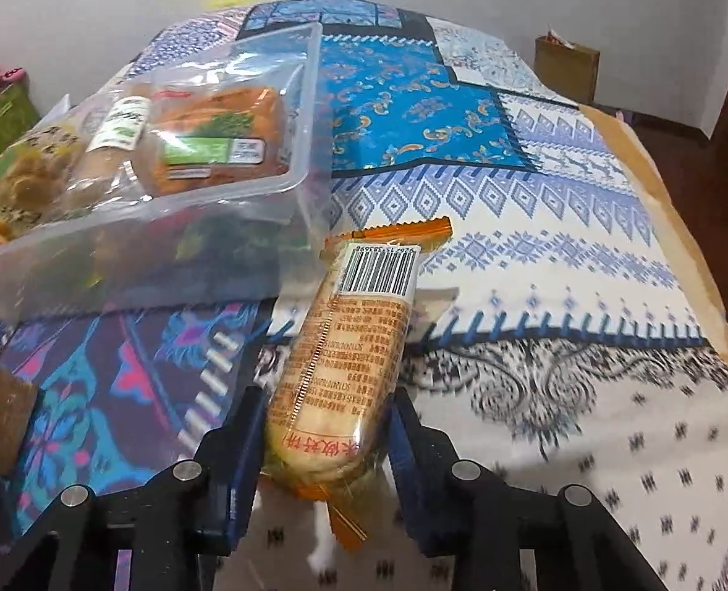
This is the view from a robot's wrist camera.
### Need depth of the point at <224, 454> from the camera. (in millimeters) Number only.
79

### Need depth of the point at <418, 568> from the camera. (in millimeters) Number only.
92

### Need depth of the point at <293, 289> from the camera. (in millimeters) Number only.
170

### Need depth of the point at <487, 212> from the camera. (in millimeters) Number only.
182

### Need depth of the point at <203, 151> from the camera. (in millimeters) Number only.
127

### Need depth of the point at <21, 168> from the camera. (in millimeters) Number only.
147

